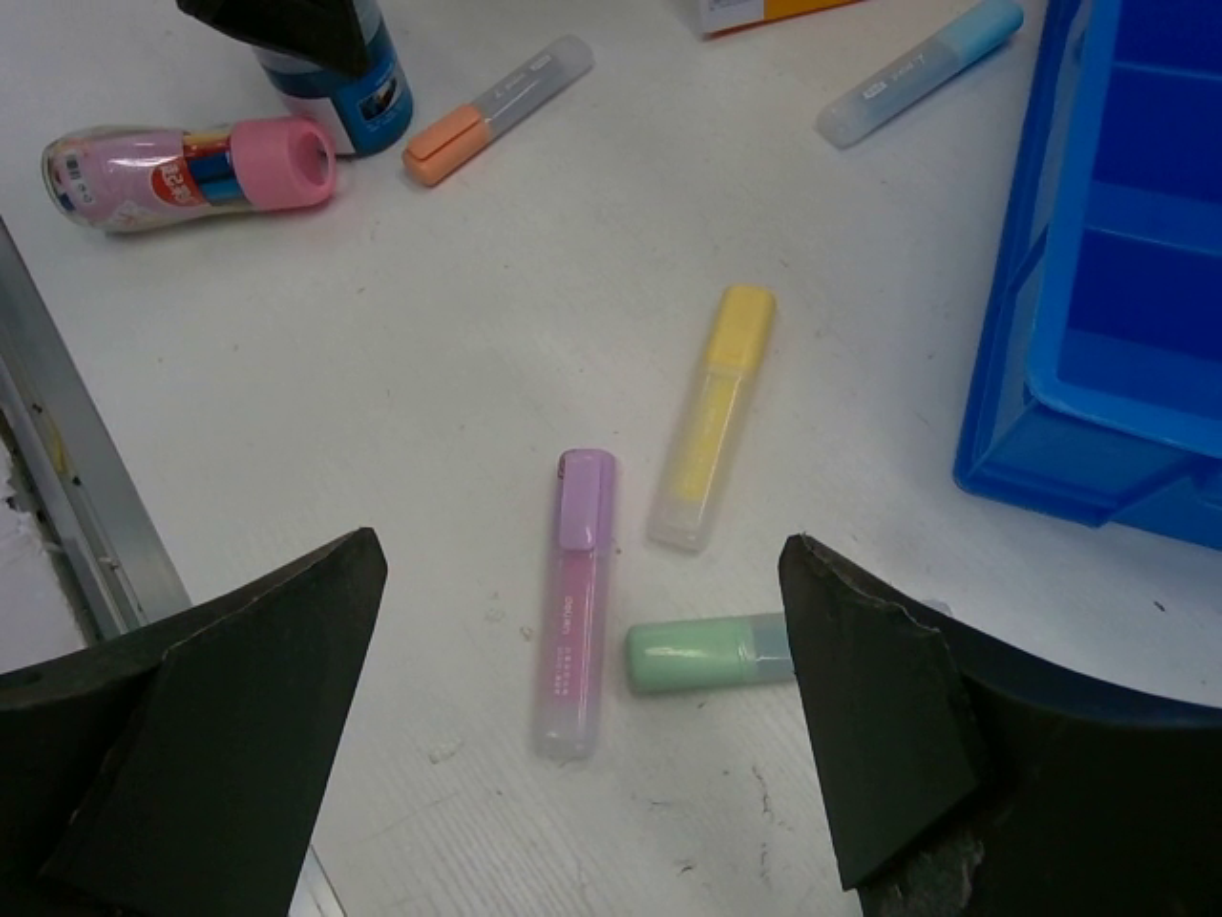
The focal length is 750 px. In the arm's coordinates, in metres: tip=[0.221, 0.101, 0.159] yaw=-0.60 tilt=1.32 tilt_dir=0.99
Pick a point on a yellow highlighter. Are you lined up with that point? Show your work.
Yellow highlighter: pixel (697, 467)
Where the gripper would land, going straight down: (624, 676)
Error right in the picture ~ 0.030 m
Error up in the picture ~ 0.077 m
Picture right, in the arm's axes = (cos(yaw), sin(yaw)) = (cos(-0.60), sin(-0.60)) = (0.825, -0.565)
Picture up, in the arm's axes = (-sin(yaw), cos(yaw)) = (0.565, 0.825)
Move = error right * picture right + error up * picture up = 0.030 * (0.825, -0.565) + 0.077 * (0.565, 0.825) = (0.068, 0.047) m
Target = tip + move = (0.221, 0.101) + (0.068, 0.047) = (0.289, 0.148) m
Distance to move = sqrt(0.068**2 + 0.047**2) = 0.083 m
Lined up (within 0.02 m)? 0.083 >= 0.02, so no
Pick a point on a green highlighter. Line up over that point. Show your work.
Green highlighter: pixel (718, 650)
Where the gripper would land, going straight down: (624, 676)
Error right in the picture ~ 0.034 m
Error up in the picture ~ 0.005 m
Picture right, in the arm's axes = (cos(yaw), sin(yaw)) = (cos(-0.60), sin(-0.60)) = (0.825, -0.565)
Picture up, in the arm's axes = (-sin(yaw), cos(yaw)) = (0.565, 0.825)
Move = error right * picture right + error up * picture up = 0.034 * (0.825, -0.565) + 0.005 * (0.565, 0.825) = (0.031, -0.015) m
Target = tip + move = (0.221, 0.101) + (0.031, -0.015) = (0.252, 0.086) m
Distance to move = sqrt(0.031**2 + (-0.015)**2) = 0.034 m
Lined up before moving (within 0.02 m)? 0.034 >= 0.02, so no
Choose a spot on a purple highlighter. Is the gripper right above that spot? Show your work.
Purple highlighter: pixel (575, 629)
Where the gripper would land, going straight down: (624, 676)
Error right in the picture ~ -0.017 m
Error up in the picture ~ 0.015 m
Picture right, in the arm's axes = (cos(yaw), sin(yaw)) = (cos(-0.60), sin(-0.60)) = (0.825, -0.565)
Picture up, in the arm's axes = (-sin(yaw), cos(yaw)) = (0.565, 0.825)
Move = error right * picture right + error up * picture up = -0.017 * (0.825, -0.565) + 0.015 * (0.565, 0.825) = (-0.006, 0.022) m
Target = tip + move = (0.221, 0.101) + (-0.006, 0.022) = (0.215, 0.123) m
Distance to move = sqrt((-0.006)**2 + 0.022**2) = 0.023 m
Lined up (within 0.02 m)? 0.023 >= 0.02, so no
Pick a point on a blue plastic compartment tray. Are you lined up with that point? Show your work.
Blue plastic compartment tray: pixel (1093, 425)
Where the gripper would land, going straight down: (624, 676)
Error right in the picture ~ 0.142 m
Error up in the picture ~ 0.055 m
Picture right, in the arm's axes = (cos(yaw), sin(yaw)) = (cos(-0.60), sin(-0.60)) = (0.825, -0.565)
Picture up, in the arm's axes = (-sin(yaw), cos(yaw)) = (0.565, 0.825)
Move = error right * picture right + error up * picture up = 0.142 * (0.825, -0.565) + 0.055 * (0.565, 0.825) = (0.148, -0.035) m
Target = tip + move = (0.221, 0.101) + (0.148, -0.035) = (0.369, 0.066) m
Distance to move = sqrt(0.148**2 + (-0.035)**2) = 0.152 m
Lined up (within 0.02 m)? 0.152 >= 0.02, so no
